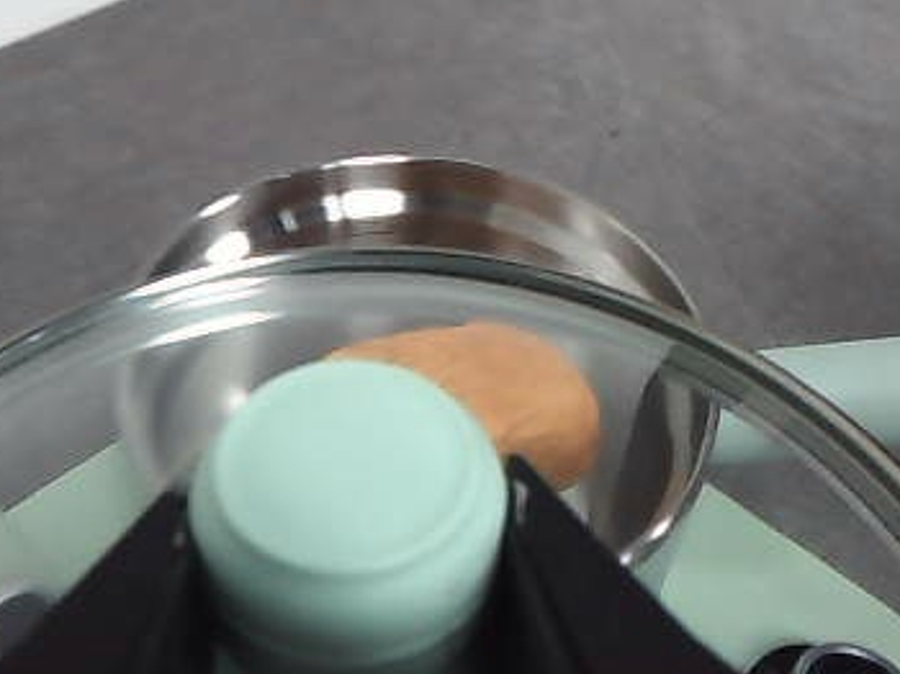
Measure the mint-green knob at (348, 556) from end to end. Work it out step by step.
Real size ≈ 3.0 cm
Edges: (348, 361), (348, 672)
Size in the image = 672 − 361 = 311 px
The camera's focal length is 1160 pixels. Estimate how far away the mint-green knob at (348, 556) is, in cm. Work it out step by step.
Distance = focal length × real size / size in the image = 1160 × 3.0 / 311 = 11.2 cm
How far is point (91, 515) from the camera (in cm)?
17.1
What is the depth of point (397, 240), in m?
0.38
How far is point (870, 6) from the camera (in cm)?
71.4
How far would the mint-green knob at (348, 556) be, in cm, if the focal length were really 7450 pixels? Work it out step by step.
Distance = focal length × real size / size in the image = 7450 × 3.0 / 311 = 71.9 cm
